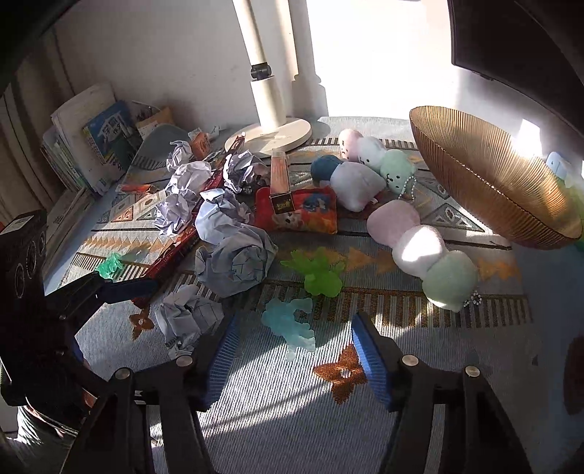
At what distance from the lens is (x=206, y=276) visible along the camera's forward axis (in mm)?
164

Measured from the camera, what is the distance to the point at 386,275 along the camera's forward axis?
177mm

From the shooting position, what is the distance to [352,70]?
0.297 metres

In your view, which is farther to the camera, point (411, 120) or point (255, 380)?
point (411, 120)

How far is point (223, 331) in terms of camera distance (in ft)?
0.319

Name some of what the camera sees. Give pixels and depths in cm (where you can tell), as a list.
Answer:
- patterned woven cloth (450, 345): 13.1 cm
- ribbed bowl (485, 179)

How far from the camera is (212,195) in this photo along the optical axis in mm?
194

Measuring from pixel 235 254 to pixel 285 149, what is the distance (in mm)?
227

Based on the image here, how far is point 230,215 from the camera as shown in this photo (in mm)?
197

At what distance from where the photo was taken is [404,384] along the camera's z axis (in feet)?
0.213

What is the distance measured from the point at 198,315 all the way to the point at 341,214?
0.165 metres

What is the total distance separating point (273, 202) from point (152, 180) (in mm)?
363

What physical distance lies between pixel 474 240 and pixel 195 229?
29.8 centimetres

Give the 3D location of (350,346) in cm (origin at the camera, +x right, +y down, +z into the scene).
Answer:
(4.0, 6.2, 14.9)

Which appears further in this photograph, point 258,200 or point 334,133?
point 334,133

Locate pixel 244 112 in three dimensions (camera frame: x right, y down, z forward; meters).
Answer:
(-0.112, -0.328, 0.415)

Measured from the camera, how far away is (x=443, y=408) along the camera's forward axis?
10.5 cm

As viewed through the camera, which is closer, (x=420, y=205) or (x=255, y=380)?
(x=255, y=380)
